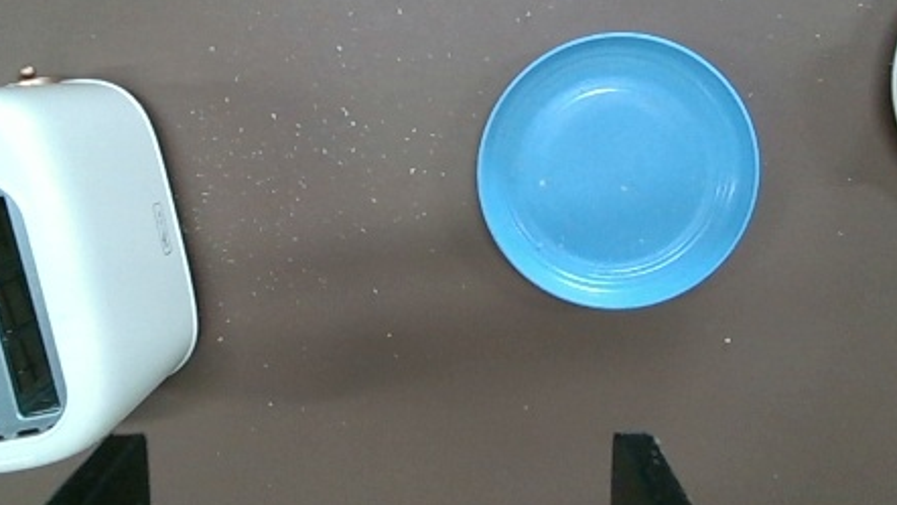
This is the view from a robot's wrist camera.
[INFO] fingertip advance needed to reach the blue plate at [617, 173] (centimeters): 41.2
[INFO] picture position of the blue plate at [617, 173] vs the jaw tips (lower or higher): higher
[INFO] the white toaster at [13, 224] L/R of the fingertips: left
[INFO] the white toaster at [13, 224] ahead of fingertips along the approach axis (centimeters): 27.1
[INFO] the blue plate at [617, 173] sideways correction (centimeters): 14.4 to the right
